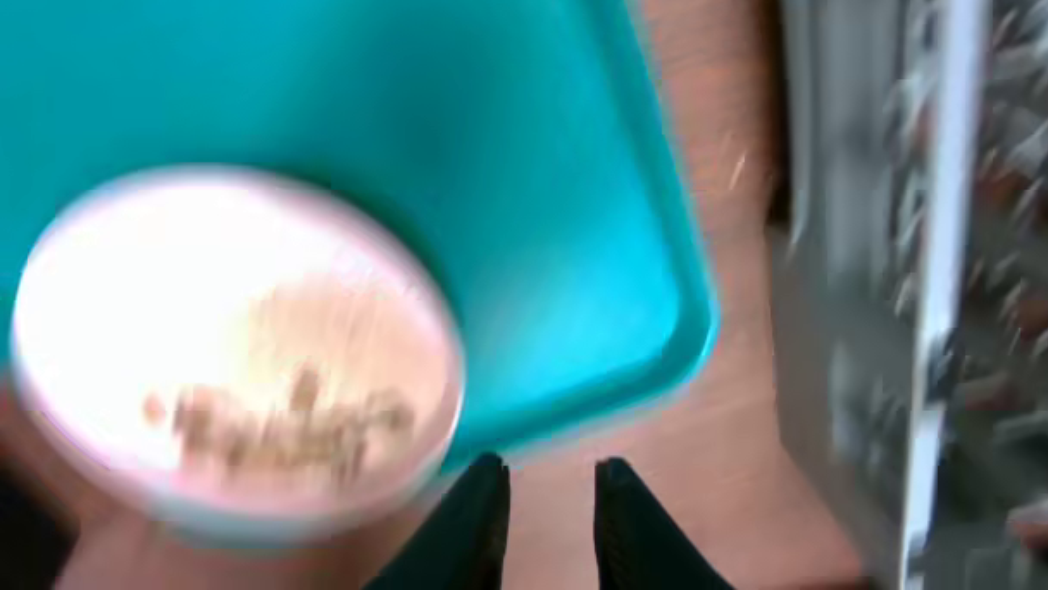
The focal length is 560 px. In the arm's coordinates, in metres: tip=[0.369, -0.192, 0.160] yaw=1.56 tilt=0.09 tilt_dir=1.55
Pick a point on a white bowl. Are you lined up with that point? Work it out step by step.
White bowl: at (193, 235)
Spot straight below the gripper: (519, 193)
Offset right in the picture ~ -0.137 m
Offset up in the picture ~ -0.014 m
Picture right, in the arm's axes = (cos(yaw), sin(yaw)) = (cos(1.56), sin(1.56)) = (0.011, 1.000)
Picture up, in the arm's axes = (-sin(yaw), cos(yaw)) = (-1.000, 0.011)
Move = offset right * picture right + offset up * picture up = -0.137 * (0.011, 1.000) + (-0.014) * (-1.000, 0.011) = (0.012, -0.137) m
New position = tip + move = (0.369, -0.192) + (0.012, -0.137) = (0.381, -0.329) m
Distance to move = sqrt(0.012**2 + (-0.137)**2) = 0.138 m
Lined up (within 0.02 m)? 0.138 >= 0.02, so no
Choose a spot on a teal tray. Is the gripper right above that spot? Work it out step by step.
Teal tray: at (438, 90)
Spot straight below the gripper: (519, 193)
Offset right in the picture ~ -0.030 m
Offset up in the picture ~ 0.043 m
Picture right, in the arm's axes = (cos(yaw), sin(yaw)) = (cos(1.56), sin(1.56)) = (0.011, 1.000)
Picture up, in the arm's axes = (-sin(yaw), cos(yaw)) = (-1.000, 0.011)
Move = offset right * picture right + offset up * picture up = -0.030 * (0.011, 1.000) + 0.043 * (-1.000, 0.011) = (-0.043, -0.030) m
New position = tip + move = (0.369, -0.192) + (-0.043, -0.030) = (0.326, -0.222) m
Distance to move = sqrt((-0.043)**2 + (-0.030)**2) = 0.052 m
Lined up (within 0.02 m)? 0.052 >= 0.02, so no
